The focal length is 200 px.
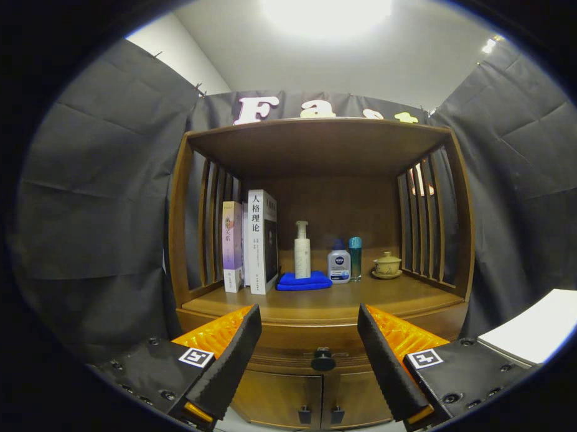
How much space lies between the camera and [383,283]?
445mm

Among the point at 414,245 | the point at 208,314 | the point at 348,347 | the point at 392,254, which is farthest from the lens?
the point at 392,254

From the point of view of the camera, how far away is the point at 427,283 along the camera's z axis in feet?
1.233

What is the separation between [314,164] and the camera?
1.811 feet

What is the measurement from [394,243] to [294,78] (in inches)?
74.71

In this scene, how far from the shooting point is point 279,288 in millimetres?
449

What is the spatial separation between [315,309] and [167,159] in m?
1.040

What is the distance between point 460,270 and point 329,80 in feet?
6.500

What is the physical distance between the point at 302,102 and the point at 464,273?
51.97 inches

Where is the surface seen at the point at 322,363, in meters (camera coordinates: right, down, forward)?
(0.039, 0.240, 0.214)

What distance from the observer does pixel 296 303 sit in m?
0.357

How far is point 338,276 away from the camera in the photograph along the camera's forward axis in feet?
1.610

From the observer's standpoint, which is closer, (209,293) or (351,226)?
(209,293)

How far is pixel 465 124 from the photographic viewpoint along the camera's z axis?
0.820 m

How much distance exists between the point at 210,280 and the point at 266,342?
0.249 metres

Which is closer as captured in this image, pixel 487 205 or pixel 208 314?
pixel 208 314

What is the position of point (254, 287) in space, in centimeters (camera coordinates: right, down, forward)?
(-7.9, 18.1, 42.7)

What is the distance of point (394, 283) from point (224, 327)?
45.4 centimetres

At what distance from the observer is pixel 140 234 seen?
0.679 meters

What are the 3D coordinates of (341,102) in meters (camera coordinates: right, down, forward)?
(0.315, -0.869, 1.113)

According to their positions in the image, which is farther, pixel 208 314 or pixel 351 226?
pixel 351 226

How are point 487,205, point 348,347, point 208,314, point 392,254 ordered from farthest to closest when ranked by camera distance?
point 487,205
point 392,254
point 208,314
point 348,347

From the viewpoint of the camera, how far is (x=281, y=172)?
621 millimetres
